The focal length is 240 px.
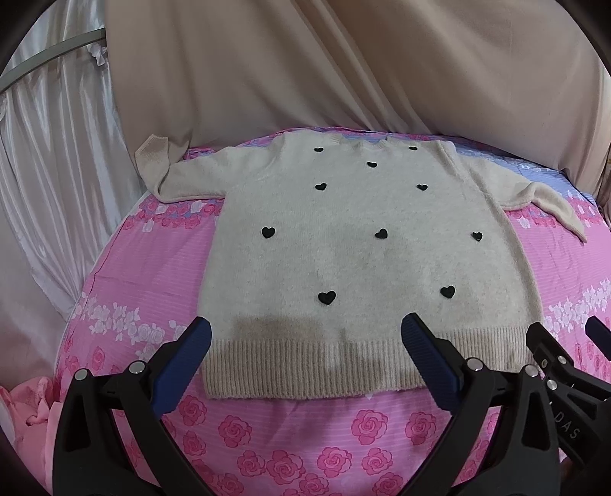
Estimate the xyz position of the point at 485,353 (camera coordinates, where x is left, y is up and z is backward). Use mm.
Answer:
(-209, -119, -194)

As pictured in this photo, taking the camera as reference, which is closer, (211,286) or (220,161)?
(211,286)

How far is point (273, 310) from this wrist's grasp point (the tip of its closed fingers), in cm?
13.9

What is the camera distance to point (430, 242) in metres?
0.300

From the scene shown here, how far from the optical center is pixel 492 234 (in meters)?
0.298

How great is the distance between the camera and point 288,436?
0.590 feet

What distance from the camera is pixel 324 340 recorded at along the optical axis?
0.765 feet

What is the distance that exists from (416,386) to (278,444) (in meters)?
0.149

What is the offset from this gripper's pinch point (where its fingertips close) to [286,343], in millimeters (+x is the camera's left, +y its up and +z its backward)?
(18, -62, -104)

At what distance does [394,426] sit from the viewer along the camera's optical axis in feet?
0.572

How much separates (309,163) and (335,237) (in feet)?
0.642

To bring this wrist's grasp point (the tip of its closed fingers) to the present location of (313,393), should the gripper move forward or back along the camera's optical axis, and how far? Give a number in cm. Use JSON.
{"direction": "forward", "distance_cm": 6.9}

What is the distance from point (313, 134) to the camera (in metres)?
0.505

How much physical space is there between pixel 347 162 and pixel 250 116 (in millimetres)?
316

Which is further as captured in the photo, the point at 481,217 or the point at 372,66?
the point at 372,66

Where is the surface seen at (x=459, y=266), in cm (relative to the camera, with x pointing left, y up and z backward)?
(-20.9, -2.1, -27.1)

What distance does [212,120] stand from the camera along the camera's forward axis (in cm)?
53.4

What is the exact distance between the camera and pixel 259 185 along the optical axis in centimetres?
40.6

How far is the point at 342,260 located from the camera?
0.295 meters

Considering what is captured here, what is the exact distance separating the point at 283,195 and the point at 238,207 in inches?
3.05

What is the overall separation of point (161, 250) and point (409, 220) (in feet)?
1.340

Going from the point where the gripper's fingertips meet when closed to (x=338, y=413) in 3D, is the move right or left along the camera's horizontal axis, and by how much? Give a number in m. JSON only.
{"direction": "right", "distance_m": 0.034}

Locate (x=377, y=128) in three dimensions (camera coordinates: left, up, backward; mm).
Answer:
(-201, 341, -576)

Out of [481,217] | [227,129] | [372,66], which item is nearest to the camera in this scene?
[481,217]

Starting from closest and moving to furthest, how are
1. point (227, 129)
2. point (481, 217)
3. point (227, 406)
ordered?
point (227, 406)
point (481, 217)
point (227, 129)

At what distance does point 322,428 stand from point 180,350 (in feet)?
0.599
